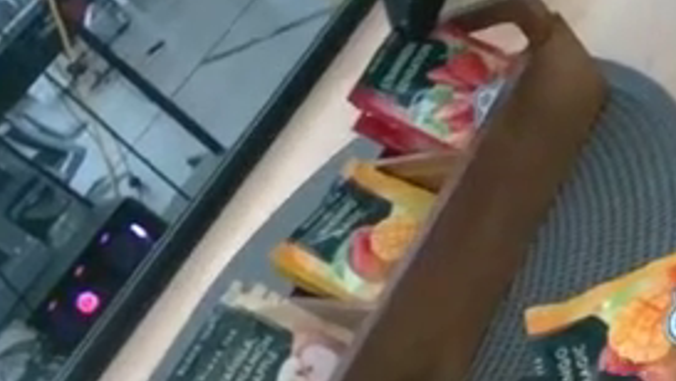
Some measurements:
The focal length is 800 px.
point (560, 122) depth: 341 mm
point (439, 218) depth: 305 mm
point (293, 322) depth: 331 mm
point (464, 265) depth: 309 mm
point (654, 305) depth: 247 mm
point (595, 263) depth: 294 mm
